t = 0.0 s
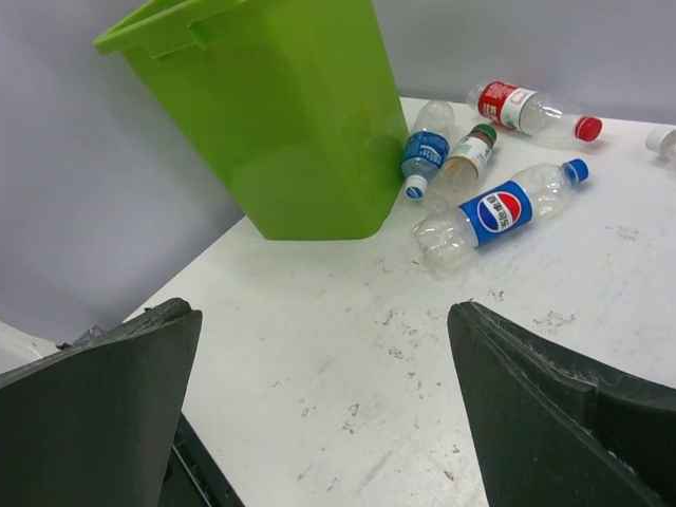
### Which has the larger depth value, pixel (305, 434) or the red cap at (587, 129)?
The red cap at (587, 129)

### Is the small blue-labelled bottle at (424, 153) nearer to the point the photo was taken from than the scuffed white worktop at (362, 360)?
No

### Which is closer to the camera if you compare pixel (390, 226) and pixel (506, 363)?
Pixel (506, 363)

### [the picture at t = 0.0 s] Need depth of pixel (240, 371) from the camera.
23.7 inches

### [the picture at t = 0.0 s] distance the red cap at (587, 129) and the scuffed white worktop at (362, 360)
16.8 inches

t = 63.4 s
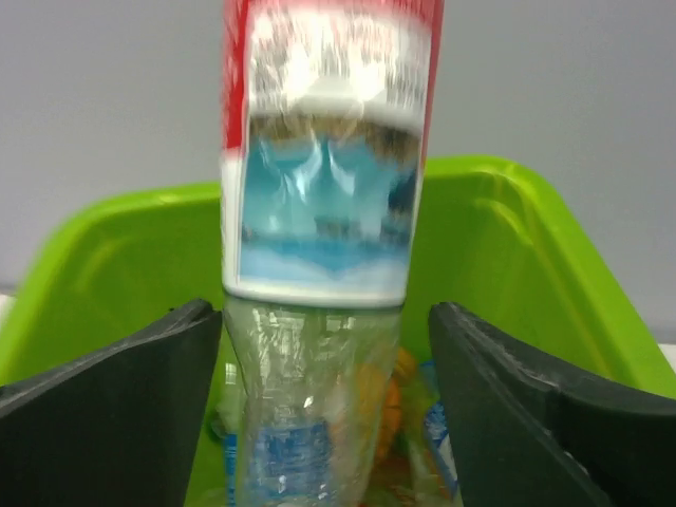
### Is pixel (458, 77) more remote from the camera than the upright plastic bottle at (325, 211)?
Yes

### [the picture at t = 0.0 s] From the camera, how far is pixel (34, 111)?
25.5 inches

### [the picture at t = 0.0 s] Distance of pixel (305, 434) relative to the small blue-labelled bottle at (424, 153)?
16.7 inches

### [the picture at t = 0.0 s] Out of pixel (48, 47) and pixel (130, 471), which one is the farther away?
Pixel (48, 47)

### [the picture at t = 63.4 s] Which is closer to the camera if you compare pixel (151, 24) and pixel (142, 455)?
Pixel (142, 455)

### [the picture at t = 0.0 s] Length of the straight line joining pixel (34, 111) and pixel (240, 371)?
18.8 inches

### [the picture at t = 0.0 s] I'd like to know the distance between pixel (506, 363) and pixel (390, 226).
23.3 inches

